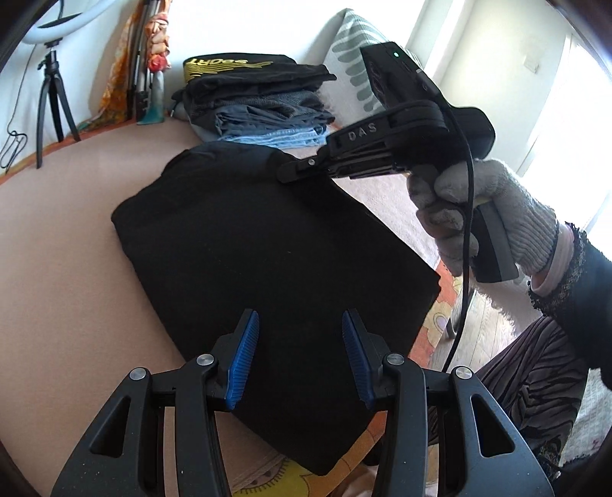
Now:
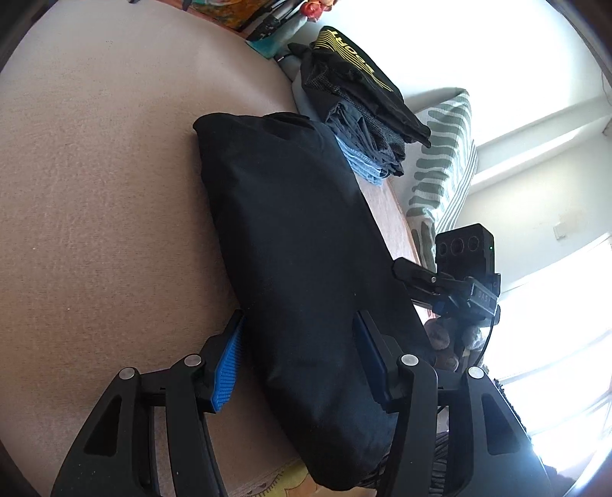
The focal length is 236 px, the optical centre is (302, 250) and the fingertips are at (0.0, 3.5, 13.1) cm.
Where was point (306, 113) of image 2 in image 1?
[207, 139]
